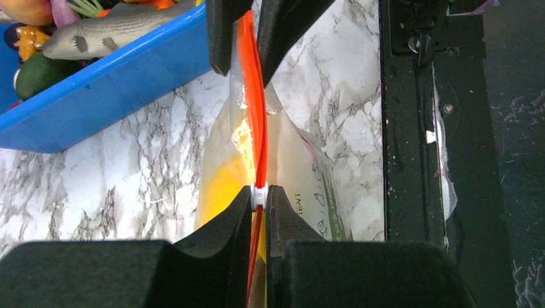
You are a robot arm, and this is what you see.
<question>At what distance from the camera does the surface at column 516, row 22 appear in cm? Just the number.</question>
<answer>35.8</answer>
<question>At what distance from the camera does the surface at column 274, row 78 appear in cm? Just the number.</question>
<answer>40.4</answer>
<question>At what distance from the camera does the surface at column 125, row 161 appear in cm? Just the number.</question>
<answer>41.5</answer>
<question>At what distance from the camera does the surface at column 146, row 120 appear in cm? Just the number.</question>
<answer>42.6</answer>
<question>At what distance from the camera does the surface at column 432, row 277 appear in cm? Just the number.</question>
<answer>3.1</answer>
